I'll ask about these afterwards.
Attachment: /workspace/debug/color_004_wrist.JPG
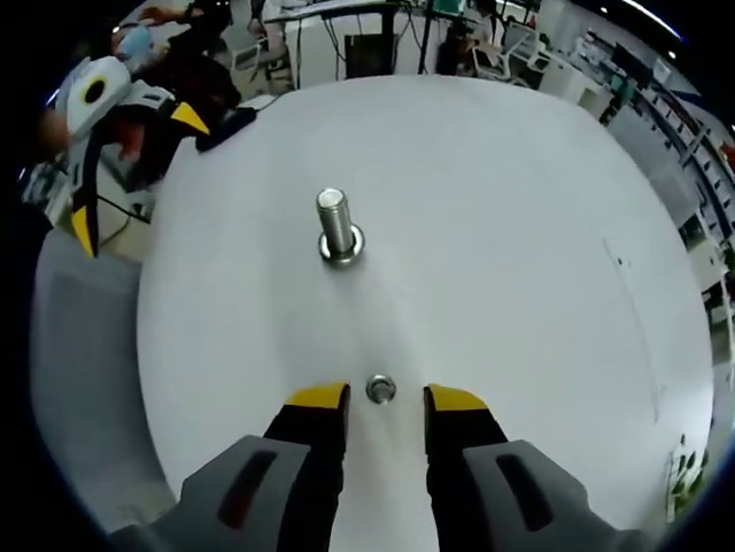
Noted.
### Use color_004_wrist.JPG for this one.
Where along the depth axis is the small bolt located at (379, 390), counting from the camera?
15.6 centimetres

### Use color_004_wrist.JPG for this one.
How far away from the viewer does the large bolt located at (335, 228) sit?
15.1 centimetres

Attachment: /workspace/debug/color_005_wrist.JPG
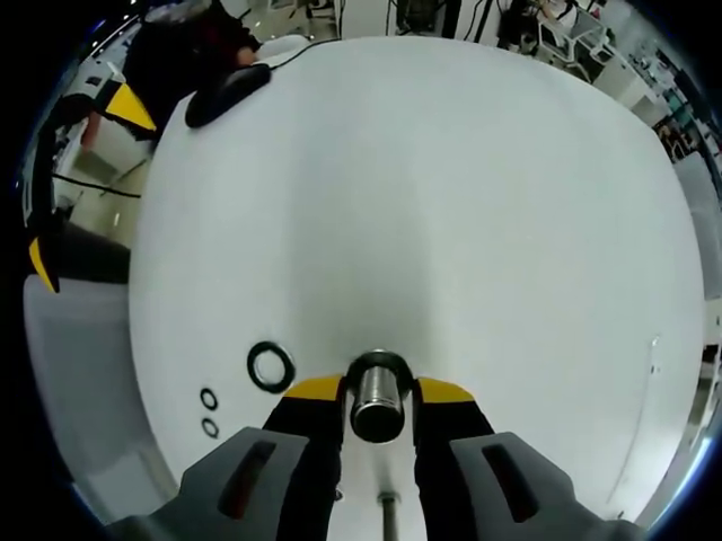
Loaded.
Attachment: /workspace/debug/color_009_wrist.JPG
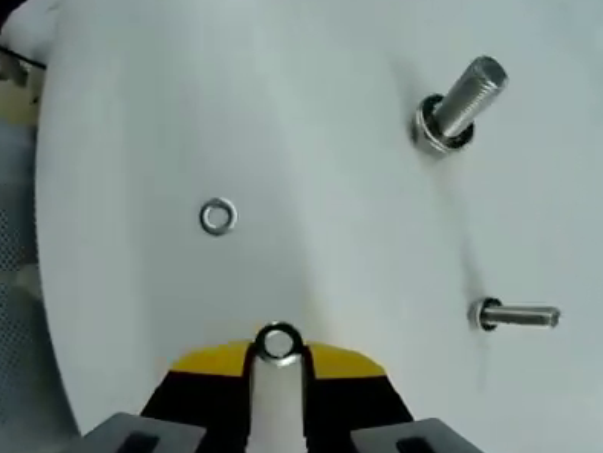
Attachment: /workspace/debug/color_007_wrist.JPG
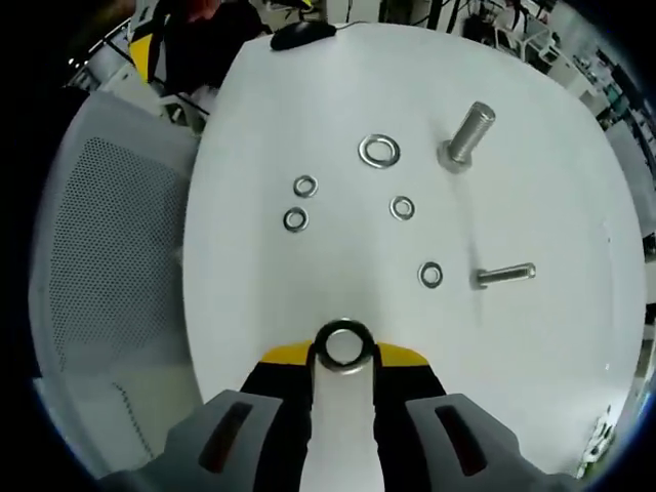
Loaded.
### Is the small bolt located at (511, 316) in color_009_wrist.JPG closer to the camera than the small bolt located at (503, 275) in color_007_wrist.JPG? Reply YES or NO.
NO

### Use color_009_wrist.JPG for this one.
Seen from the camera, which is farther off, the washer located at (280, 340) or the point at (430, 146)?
the point at (430, 146)

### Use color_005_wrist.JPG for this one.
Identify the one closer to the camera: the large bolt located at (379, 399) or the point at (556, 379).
the large bolt located at (379, 399)

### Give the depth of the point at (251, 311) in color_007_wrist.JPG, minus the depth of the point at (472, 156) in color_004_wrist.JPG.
-10.7 centimetres

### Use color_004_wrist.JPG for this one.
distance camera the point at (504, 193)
23.1 centimetres

